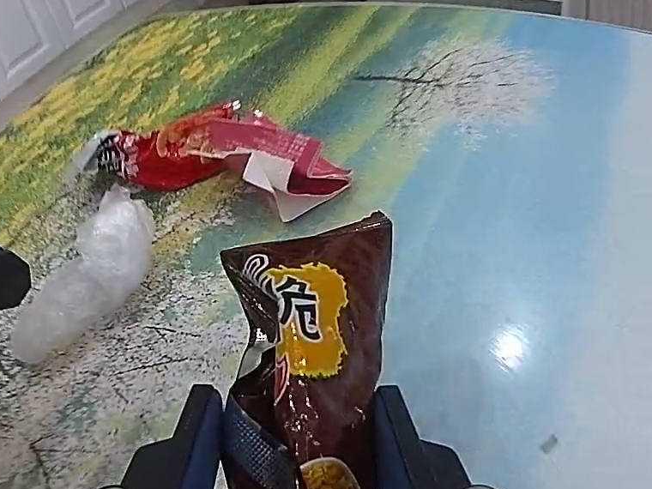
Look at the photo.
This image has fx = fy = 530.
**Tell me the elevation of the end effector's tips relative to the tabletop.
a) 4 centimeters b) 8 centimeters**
a) 4 centimeters

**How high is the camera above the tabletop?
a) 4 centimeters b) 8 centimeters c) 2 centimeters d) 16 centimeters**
d) 16 centimeters

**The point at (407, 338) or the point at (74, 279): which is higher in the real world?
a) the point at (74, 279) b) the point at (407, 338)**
a) the point at (74, 279)

